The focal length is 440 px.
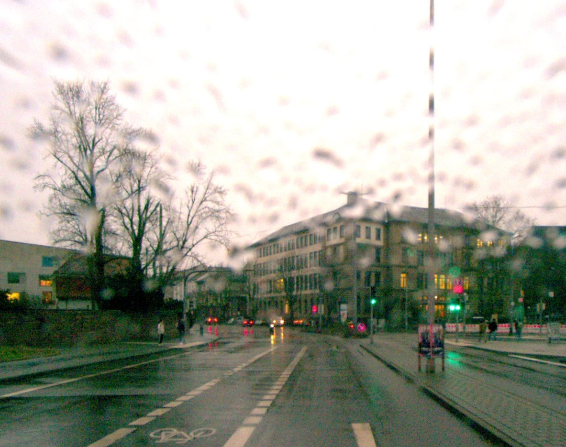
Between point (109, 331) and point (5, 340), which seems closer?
point (5, 340)

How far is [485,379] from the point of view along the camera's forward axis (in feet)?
34.8

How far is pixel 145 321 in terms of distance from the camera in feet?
112

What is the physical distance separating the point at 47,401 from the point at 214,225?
26922mm

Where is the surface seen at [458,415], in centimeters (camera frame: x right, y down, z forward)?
(275, 295, 611)

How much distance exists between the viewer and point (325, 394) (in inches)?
365

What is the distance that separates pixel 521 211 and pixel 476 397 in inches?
2577

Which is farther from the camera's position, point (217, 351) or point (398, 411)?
point (217, 351)

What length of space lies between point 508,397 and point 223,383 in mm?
7167

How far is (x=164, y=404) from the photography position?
8.75 metres

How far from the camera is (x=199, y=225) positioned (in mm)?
37197

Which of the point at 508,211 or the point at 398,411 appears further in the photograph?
the point at 508,211

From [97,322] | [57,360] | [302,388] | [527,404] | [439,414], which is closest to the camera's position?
[439,414]

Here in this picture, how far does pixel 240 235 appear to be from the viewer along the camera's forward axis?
121 feet

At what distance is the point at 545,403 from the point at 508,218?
218 ft

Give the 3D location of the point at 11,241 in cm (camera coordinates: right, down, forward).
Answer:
(-4654, 383, 8172)

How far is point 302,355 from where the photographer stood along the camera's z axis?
63.4 feet

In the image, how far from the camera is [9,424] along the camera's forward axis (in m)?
7.50

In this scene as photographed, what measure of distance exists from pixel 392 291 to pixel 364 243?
36.0 feet

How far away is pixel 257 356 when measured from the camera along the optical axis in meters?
19.3

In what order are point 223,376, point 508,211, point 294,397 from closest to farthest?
1. point 294,397
2. point 223,376
3. point 508,211

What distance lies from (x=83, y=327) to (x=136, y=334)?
15.5ft

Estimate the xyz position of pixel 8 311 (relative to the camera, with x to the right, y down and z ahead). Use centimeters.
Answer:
(-1531, 511, 2567)
